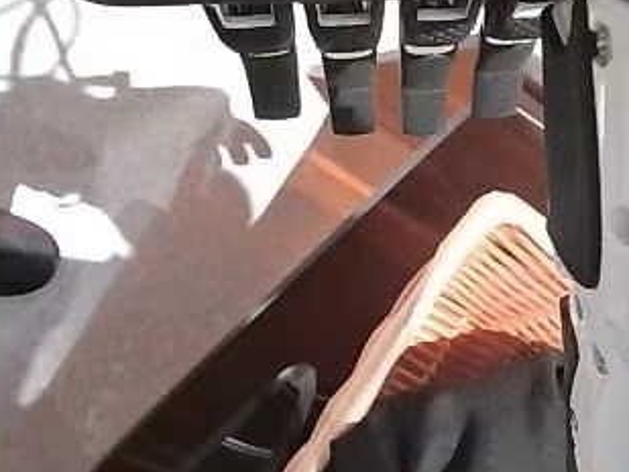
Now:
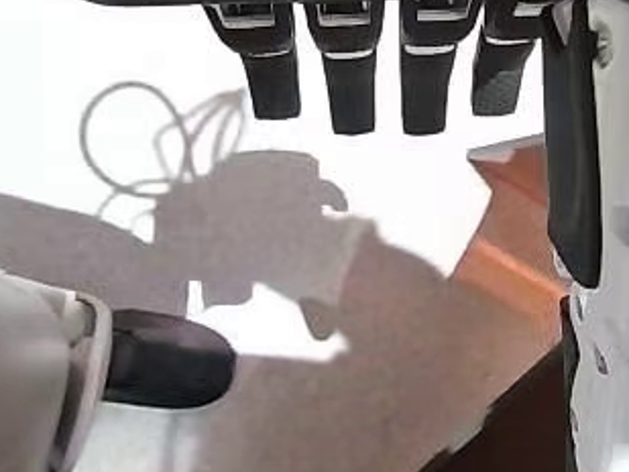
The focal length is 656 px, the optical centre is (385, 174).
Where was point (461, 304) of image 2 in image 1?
[291, 209]
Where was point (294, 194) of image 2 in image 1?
[130, 97]
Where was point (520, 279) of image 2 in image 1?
[346, 188]
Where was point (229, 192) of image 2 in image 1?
[59, 90]
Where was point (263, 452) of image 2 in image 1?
[88, 334]
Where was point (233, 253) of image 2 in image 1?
[66, 150]
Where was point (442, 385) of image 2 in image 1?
[267, 280]
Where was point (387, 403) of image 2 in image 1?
[213, 295]
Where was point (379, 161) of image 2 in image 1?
[219, 71]
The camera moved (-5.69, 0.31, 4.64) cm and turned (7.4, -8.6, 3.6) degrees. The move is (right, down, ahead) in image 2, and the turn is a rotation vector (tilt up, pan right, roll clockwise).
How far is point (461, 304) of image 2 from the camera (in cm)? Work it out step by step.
Match in image 1: (291, 209)
Lens distortion: small
Corrected for the turn = (291, 209) rotated by (-7.4, 8.6, -3.6) degrees = (395, 297)
Shift in x = 395 - 461 = -66 px
Pixels from centre = 395 - 385 = 10 px
Depth = (focal length × move right - pixels from centre × move ahead) / shift = (656 × (-5.69) - 10 × 4.64) / (-66) = (-3732.64 - 46.4) / (-66) = -3779.04 / (-66) = 57.3 cm
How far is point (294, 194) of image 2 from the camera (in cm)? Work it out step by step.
Match in image 1: (130, 97)
Lens distortion: small
Corrected for the turn = (130, 97) rotated by (-7.4, 8.6, -3.6) degrees = (237, 196)
Shift in x = 237 - 294 = -57 px
Pixels from centre = 237 - 385 = -148 px
Depth = (focal length × move right - pixels from centre × move ahead) / shift = (656 × (-5.69) - (-148) × 4.64) / (-57) = (-3732.64 - (-686.72)) / (-57) = -3045.92 / (-57) = 53.4 cm
